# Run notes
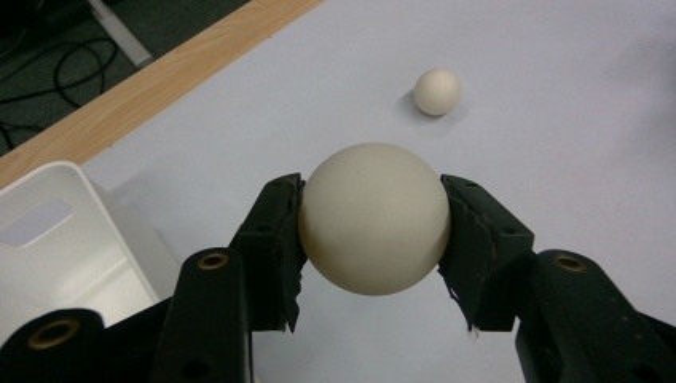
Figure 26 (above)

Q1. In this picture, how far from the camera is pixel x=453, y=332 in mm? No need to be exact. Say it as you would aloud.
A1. Two hundred thirty-seven millimetres.

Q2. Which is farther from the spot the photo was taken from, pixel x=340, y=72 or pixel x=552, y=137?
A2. Pixel x=340, y=72.

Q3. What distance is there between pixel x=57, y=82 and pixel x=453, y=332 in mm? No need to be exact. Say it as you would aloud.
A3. One thousand six hundred thirty-eight millimetres.

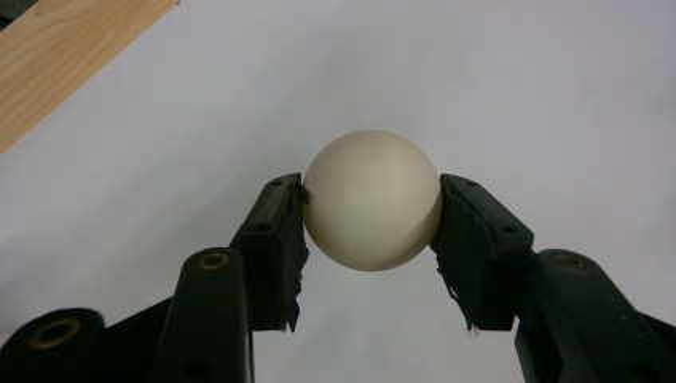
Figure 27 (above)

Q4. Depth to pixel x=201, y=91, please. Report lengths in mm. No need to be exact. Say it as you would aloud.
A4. Two hundred thirty-nine millimetres.

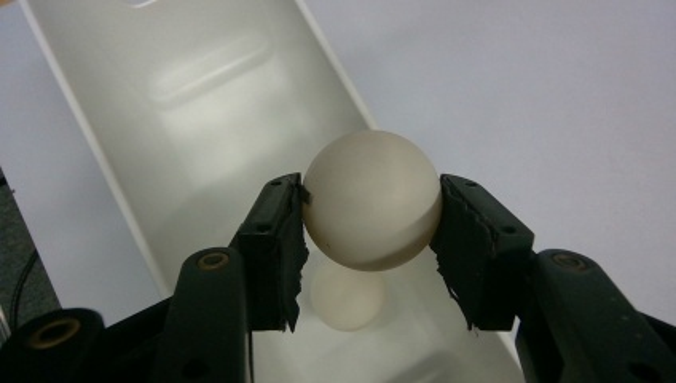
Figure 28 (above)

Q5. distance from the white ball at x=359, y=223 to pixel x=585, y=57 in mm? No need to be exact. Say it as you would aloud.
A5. Two hundred forty-five millimetres.

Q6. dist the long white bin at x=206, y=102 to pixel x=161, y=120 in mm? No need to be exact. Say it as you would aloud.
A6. Thirty millimetres.

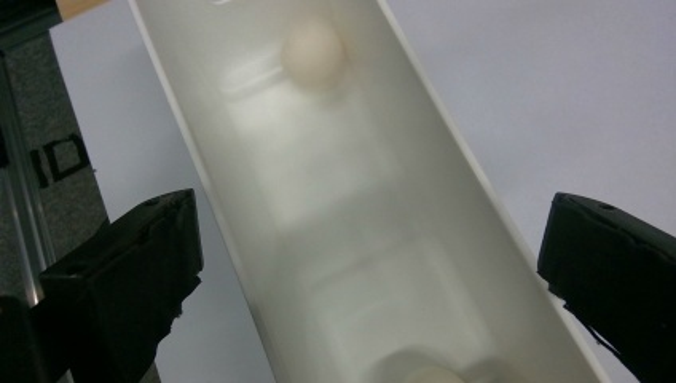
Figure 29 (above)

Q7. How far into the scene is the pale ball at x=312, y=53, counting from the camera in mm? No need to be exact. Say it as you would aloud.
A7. Two hundred thirty-nine millimetres.

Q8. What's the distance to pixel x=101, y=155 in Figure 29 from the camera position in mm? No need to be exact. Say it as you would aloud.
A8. Two hundred forty-two millimetres.

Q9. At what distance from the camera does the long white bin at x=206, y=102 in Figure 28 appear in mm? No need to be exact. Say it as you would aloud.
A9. Two hundred twenty-six millimetres.

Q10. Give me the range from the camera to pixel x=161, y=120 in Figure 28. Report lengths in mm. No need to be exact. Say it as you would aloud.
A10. Two hundred twenty millimetres.

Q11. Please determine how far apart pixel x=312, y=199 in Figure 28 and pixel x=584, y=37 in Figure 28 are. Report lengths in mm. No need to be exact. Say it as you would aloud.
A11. Two hundred fifty-six millimetres.

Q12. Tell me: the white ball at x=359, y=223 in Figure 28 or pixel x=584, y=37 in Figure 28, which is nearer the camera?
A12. The white ball at x=359, y=223 in Figure 28.

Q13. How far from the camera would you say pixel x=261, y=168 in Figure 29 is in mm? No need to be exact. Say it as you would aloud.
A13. Two hundred twenty-seven millimetres.

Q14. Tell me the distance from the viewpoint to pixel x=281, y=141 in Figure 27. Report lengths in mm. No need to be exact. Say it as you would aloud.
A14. Two hundred thirty-four millimetres.

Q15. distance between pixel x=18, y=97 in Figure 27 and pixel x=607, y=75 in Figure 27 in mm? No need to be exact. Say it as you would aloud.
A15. Four hundred thirty-four millimetres.

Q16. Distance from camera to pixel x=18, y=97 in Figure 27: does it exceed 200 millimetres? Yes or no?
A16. Yes.

